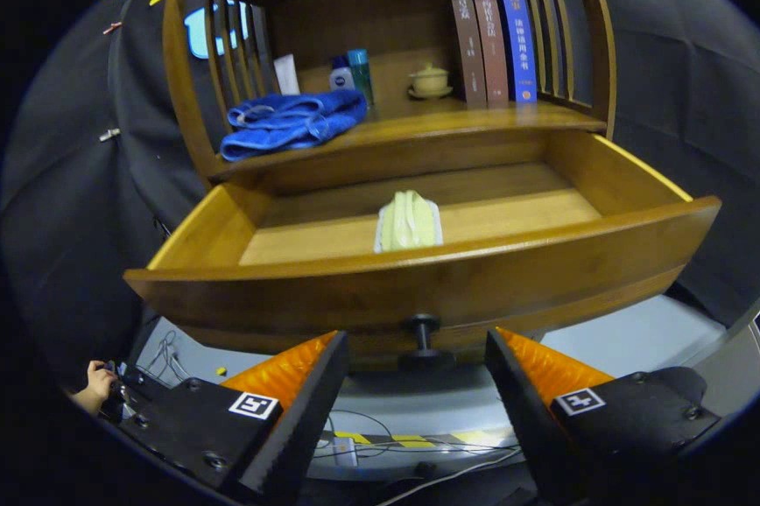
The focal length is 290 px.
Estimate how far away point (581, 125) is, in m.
0.299
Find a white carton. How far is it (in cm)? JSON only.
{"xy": [287, 73], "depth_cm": 45.5}
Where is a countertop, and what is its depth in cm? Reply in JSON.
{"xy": [465, 124], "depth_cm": 32.1}
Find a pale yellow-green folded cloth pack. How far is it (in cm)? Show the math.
Pixel: (409, 221)
Edges: (378, 223), (439, 215)
Size in pixels = √((439 − 378)² + (223 − 215)²) = 62 px
Real size ≈ 6.9 cm
Distance from the camera = focal length × real size ÷ size in pixels = 290 × 6.9 ÷ 62 = 32.3 cm
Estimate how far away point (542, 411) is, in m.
0.063
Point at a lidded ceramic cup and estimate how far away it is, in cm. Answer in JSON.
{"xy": [428, 81], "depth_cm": 47.8}
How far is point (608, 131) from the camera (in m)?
0.294
